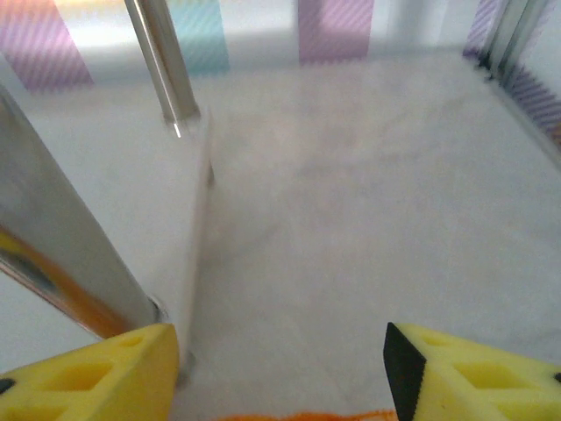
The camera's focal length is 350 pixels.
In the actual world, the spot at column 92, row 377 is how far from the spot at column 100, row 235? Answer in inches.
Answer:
The distance is about 2.2in.
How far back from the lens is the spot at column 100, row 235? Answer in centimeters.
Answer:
I'd estimate 11.5cm.
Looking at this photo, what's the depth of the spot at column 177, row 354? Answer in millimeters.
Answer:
Roughly 94mm.
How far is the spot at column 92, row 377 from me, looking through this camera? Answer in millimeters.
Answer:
Somewhere near 71mm.
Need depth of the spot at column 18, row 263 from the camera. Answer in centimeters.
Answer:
Somewhere near 9.0cm.
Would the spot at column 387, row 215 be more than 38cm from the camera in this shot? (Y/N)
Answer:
N.
